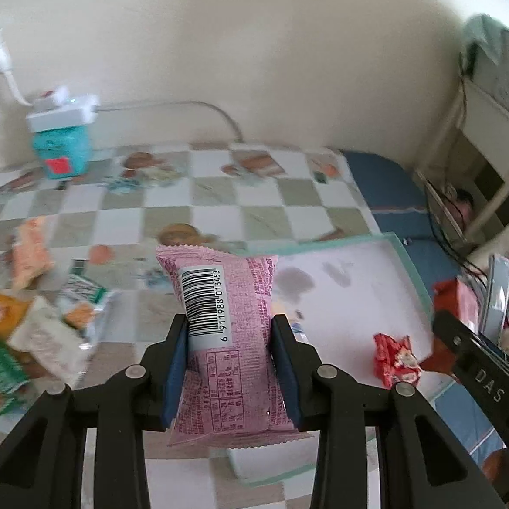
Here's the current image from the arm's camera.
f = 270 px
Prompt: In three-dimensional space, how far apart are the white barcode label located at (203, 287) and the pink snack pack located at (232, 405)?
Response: ~49 mm

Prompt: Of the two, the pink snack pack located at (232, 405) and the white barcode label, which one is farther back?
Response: The white barcode label

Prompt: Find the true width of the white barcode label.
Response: ~18 mm

